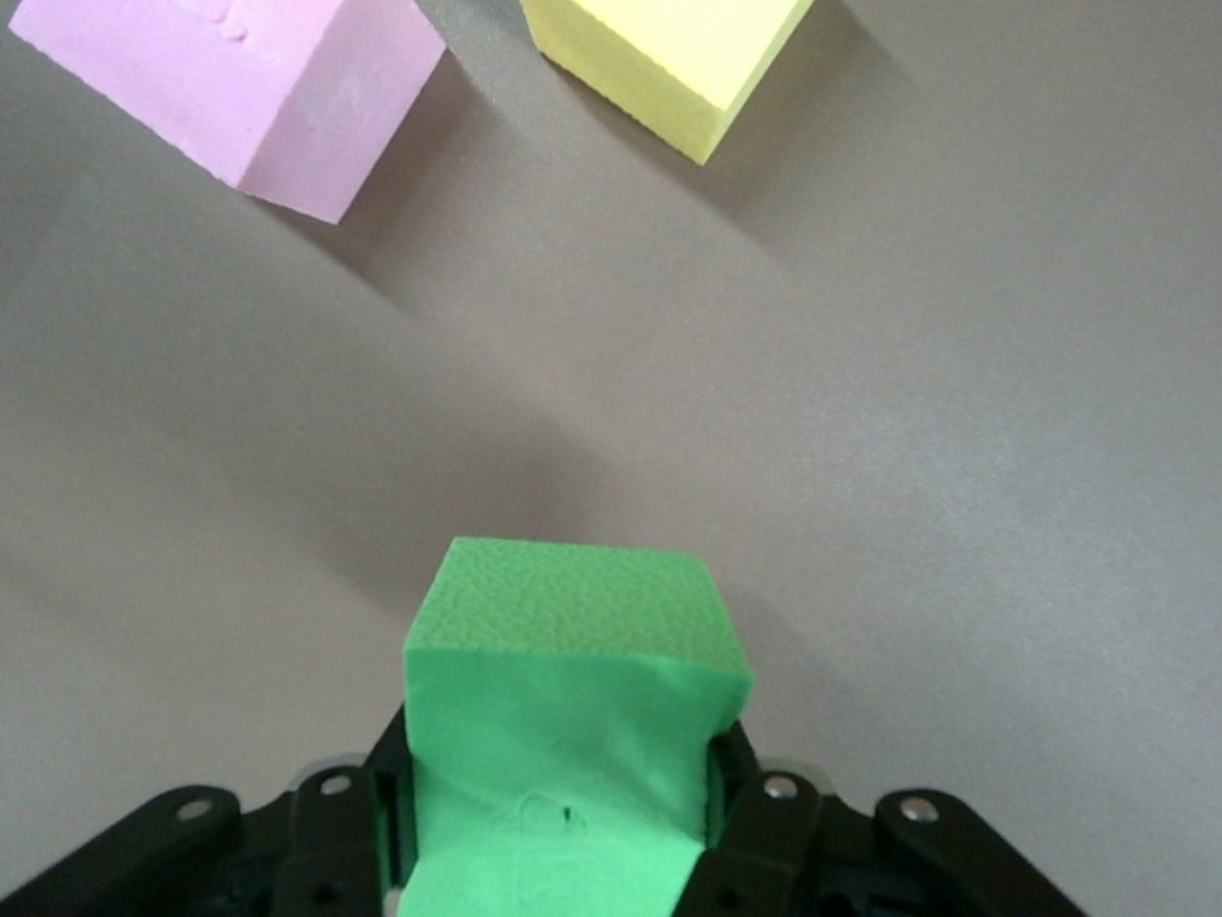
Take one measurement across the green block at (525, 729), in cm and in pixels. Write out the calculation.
Real size ≈ 5.3 cm
Endpoints: (409, 727), (717, 733)
Size in pixels = √((717 − 409)² + (733 − 727)²) = 308 px
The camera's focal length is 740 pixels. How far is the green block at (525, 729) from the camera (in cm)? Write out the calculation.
Depth = focal length × real size / size in pixels = 740 × 5.3 / 308 = 12.7 cm
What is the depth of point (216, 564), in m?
0.251
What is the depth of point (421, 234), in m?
0.229
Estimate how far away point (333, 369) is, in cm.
23.7
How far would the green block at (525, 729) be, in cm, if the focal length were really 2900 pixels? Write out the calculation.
Depth = focal length × real size / size in pixels = 2900 × 5.3 / 308 = 49.9 cm
